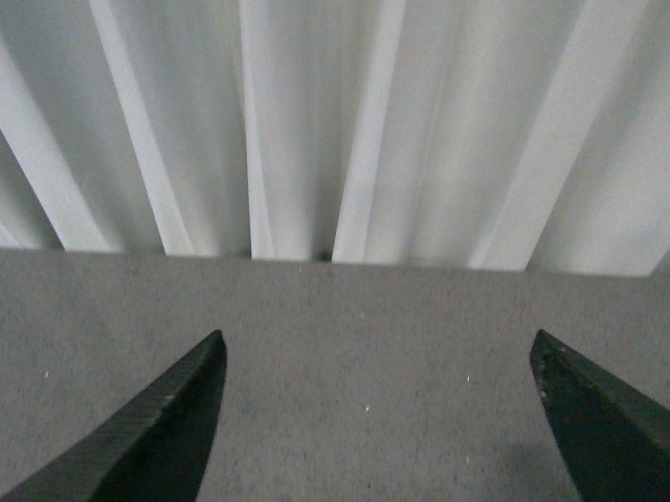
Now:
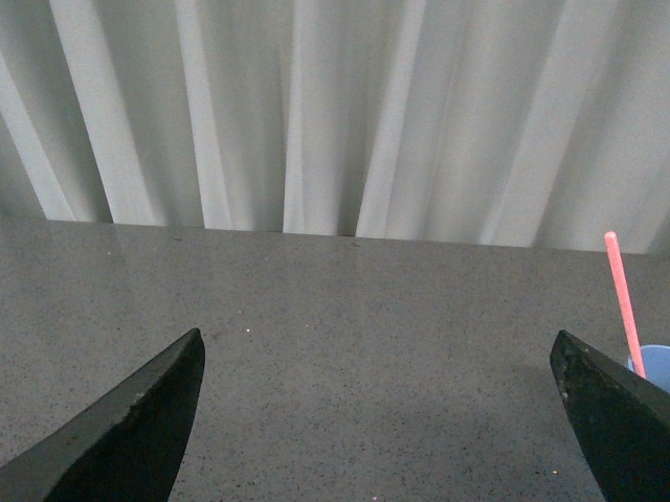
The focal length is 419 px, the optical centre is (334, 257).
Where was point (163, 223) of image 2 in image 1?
[119, 250]
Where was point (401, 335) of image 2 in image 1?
[376, 402]
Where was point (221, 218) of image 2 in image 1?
[182, 245]
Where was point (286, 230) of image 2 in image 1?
[255, 255]
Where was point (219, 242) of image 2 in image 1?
[180, 273]
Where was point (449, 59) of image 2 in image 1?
[435, 73]
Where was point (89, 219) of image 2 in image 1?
[36, 246]
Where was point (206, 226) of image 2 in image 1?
[167, 253]
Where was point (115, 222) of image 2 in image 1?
[66, 249]
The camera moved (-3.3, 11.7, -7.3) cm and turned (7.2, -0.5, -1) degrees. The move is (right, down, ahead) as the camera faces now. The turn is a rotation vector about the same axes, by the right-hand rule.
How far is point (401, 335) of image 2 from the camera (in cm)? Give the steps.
Match in image 1: (376, 402)
Lens distortion: small
With the camera's turn undone = (376, 402) rotated by (-7.2, 0.5, 1) degrees = (379, 465)
Shift in y = 465 - 335 = 130 px
Pixels from centre = 465 - 257 = 208 px
Depth = (focal length * move down - pixels from centre * move ahead) / shift = (419 * 11.7 - 208 * (-7.3)) / 130 = (4902.3 - (-1518.4)) / 130 = 6420.7 / 130 = 49.4 cm
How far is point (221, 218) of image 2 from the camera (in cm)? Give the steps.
Match in image 1: (182, 245)
Lens distortion: small
With the camera's turn undone = (182, 245) rotated by (-7.2, 0.5, 1) degrees = (185, 295)
Shift in y = 295 - 218 = 77 px
Pixels from centre = 295 - 257 = 38 px
Depth = (focal length * move down - pixels from centre * move ahead) / shift = (419 * 11.7 - 38 * (-7.3)) / 77 = (4902.3 - (-277.4)) / 77 = 5179.7 / 77 = 67.3 cm
